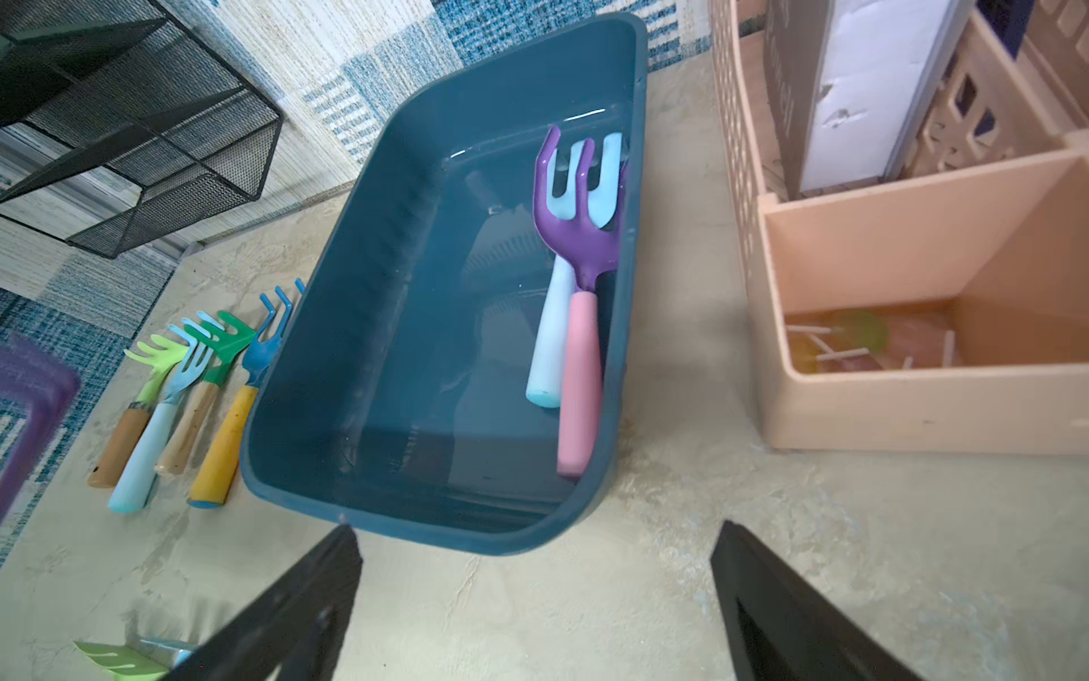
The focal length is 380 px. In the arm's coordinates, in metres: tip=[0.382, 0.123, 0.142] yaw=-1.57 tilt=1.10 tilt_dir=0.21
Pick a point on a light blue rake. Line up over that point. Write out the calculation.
Light blue rake: pixel (551, 336)
Going straight down, the gripper lands at: (634, 588)
Error right in the picture ≈ -0.030 m
Error up in the picture ≈ 0.128 m
Picture right, in the arm's axes = (cos(yaw), sin(yaw)) = (cos(-1.57), sin(-1.57)) = (0.001, -1.000)
Picture up, in the arm's axes = (-sin(yaw), cos(yaw)) = (1.000, 0.001)
Move = error right × picture right + error up × picture up = -0.030 × (0.001, -1.000) + 0.128 × (1.000, 0.001) = (0.128, 0.030) m
Target = tip + move = (0.382, 0.123) + (0.128, 0.030) = (0.510, 0.153) m
Distance to move = √(0.128² + 0.030²) = 0.131 m
Lined up before moving (within 0.02 m)? 0.131 ≥ 0.02, so no
